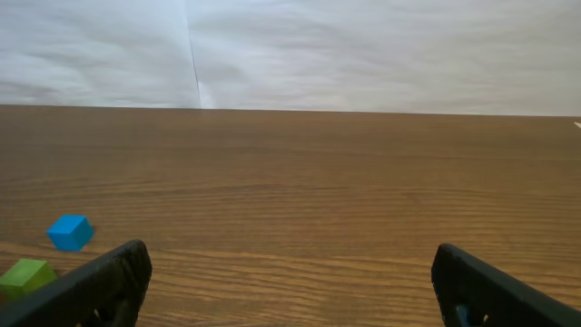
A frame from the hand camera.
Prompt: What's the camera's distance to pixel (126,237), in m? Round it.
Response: Approx. 0.34 m

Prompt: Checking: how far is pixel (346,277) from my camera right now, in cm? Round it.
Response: Approx. 29 cm

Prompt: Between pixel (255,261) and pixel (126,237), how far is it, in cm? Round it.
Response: Approx. 15 cm

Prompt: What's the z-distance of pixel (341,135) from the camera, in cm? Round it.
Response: Approx. 54 cm

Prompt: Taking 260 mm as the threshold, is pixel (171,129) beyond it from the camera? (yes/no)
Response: Yes

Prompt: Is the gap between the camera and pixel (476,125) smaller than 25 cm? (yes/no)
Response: No

